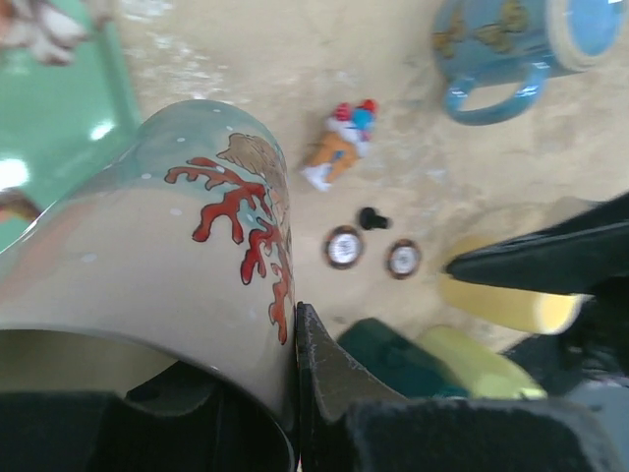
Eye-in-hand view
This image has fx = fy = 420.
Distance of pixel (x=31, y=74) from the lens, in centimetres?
24.2
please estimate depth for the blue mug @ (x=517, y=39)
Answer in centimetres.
30.8
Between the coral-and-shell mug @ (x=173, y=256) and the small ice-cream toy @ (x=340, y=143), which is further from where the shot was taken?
small ice-cream toy
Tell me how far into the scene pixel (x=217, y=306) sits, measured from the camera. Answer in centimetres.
8.9
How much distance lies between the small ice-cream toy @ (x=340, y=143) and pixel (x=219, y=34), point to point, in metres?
0.113
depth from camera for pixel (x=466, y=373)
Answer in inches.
15.2
